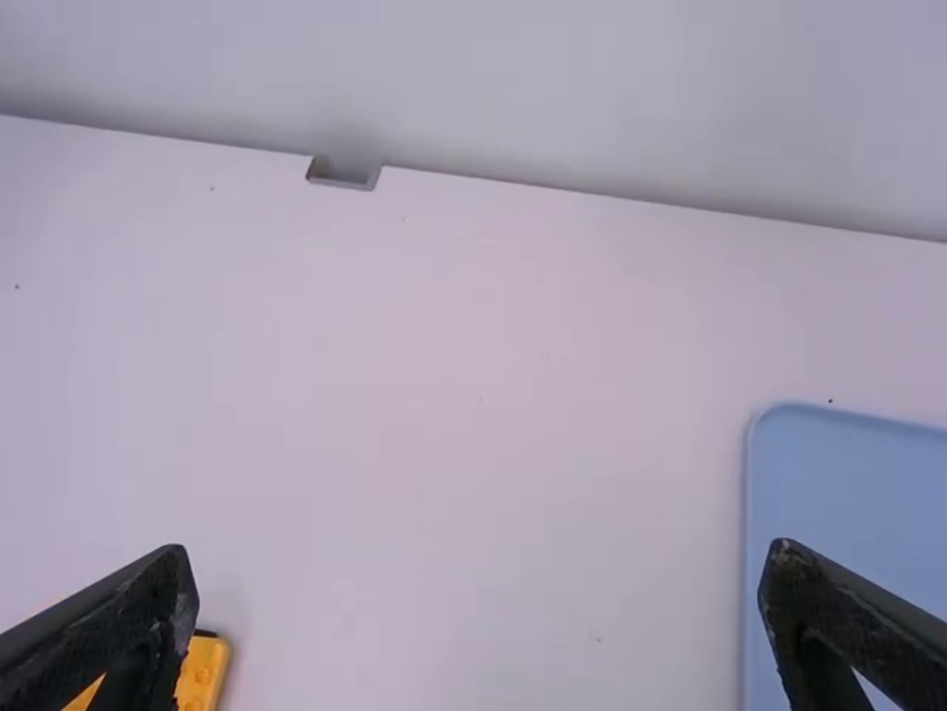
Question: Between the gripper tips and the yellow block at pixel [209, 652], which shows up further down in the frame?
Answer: The yellow block at pixel [209, 652].

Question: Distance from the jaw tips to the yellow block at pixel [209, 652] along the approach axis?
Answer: 15 centimeters.

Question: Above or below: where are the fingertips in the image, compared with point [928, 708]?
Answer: Above.

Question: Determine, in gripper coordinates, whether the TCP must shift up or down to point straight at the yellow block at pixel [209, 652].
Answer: Down.

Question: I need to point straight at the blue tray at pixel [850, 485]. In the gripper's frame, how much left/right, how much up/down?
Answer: 25 centimeters right, 17 centimeters down.

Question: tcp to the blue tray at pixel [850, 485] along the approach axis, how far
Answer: 24 centimeters.

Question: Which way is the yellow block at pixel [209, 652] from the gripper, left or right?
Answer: Left.

